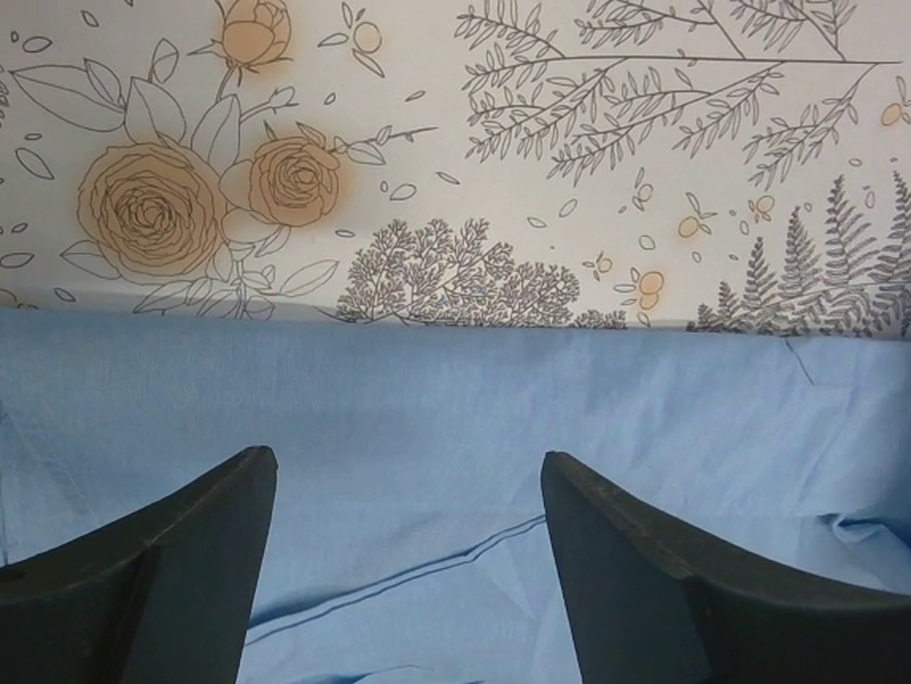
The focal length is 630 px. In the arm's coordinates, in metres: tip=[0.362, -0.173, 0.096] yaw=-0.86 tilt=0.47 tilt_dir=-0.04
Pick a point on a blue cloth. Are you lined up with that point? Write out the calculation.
Blue cloth: at (409, 619)
Going straight down, the gripper lands at: (345, 349)
Gap right in the image ≈ 0.023 m
Gap up in the image ≈ -0.142 m
Image right, in the arm's axes = (cos(yaw), sin(yaw)) = (cos(-0.86), sin(-0.86)) = (0.652, -0.758)
Image up, in the arm's axes = (-sin(yaw), cos(yaw)) = (0.758, 0.652)
Move = gap right · image right + gap up · image up = 0.023 · (0.652, -0.758) + (-0.142) · (0.758, 0.652) = (-0.093, -0.110) m
Target = tip + move = (0.362, -0.173) + (-0.093, -0.110) = (0.269, -0.283) m
Distance to move = √((-0.093)² + (-0.110)²) = 0.144 m
Lined up (within 0.02 m)? 0.144 ≥ 0.02, so no
